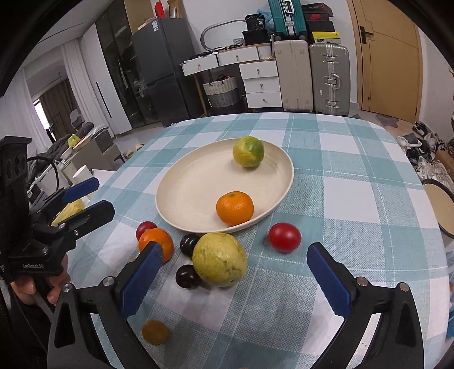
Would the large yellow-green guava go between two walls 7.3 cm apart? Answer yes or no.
Yes.

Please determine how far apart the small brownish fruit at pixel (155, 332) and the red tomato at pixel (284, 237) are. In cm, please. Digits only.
15

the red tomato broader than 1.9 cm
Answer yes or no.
Yes.

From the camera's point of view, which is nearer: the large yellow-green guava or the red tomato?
large yellow-green guava

